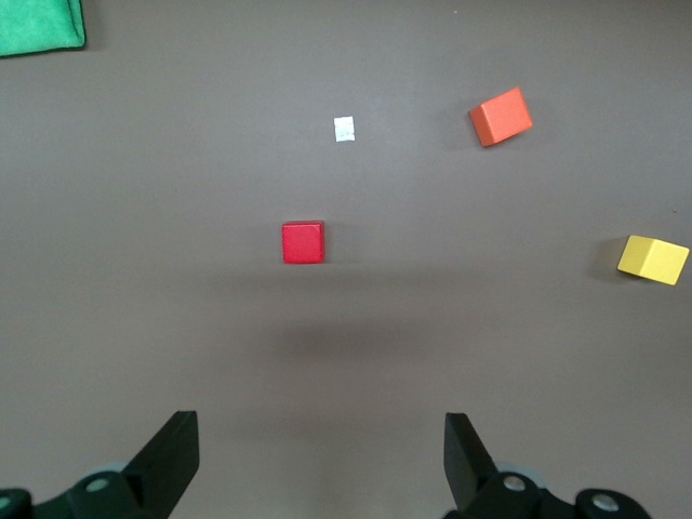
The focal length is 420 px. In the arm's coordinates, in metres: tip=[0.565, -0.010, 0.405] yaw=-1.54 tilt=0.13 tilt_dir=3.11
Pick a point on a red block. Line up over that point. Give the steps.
Red block: pixel (301, 237)
Spot straight below the gripper: (343, 244)
Offset right in the picture ≈ -0.052 m
Offset up in the picture ≈ 0.019 m
Picture right, in the arm's axes = (cos(yaw), sin(yaw)) = (cos(-1.54), sin(-1.54)) = (0.031, -1.000)
Picture up, in the arm's axes = (-sin(yaw), cos(yaw)) = (1.000, 0.031)
Move = offset right · picture right + offset up · picture up = -0.052 · (0.031, -1.000) + 0.019 · (1.000, 0.031) = (0.017, 0.053) m
Target = tip + move = (0.565, -0.010) + (0.017, 0.053) = (0.582, 0.043) m
Length of the move = √(0.017² + 0.053²) = 0.056 m
Lined up already (within 0.02 m)? 0.056 ≥ 0.02, so no
